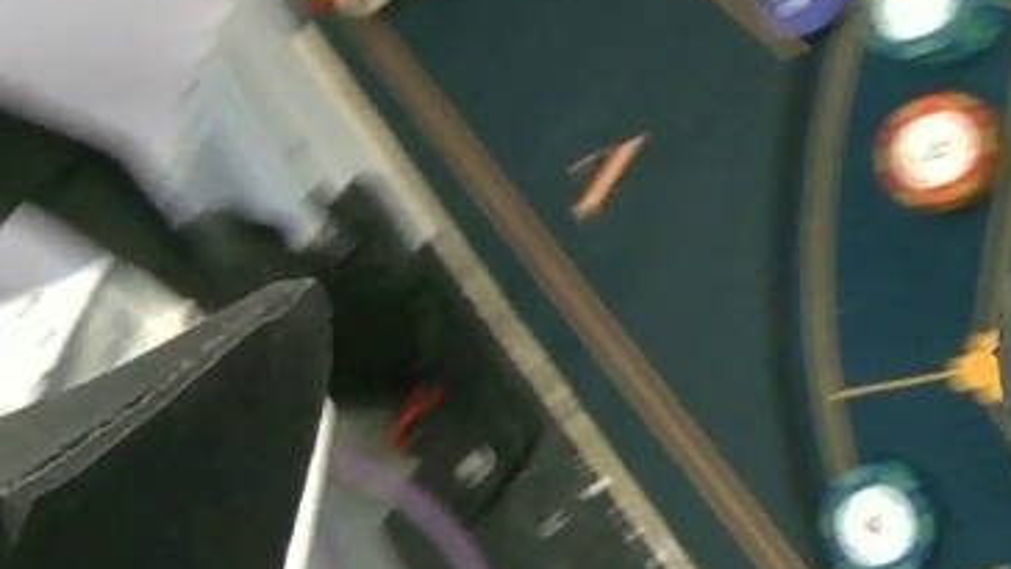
Operator: Quick one: depth of the red-orange chip located at (942,137)? Reply in plain English.
Robot: 42.8 cm.
Operator: how wide the red-orange chip located at (942,137) is? Reply in plain English.
Robot: About 4.6 cm.
